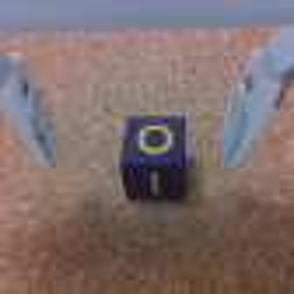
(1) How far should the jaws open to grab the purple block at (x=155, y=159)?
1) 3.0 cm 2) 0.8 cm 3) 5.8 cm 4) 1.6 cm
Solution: 1) 3.0 cm
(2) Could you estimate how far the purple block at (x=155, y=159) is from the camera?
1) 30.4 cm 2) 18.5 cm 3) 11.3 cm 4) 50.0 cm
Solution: 2) 18.5 cm
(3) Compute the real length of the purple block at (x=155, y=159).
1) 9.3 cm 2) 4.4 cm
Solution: 2) 4.4 cm
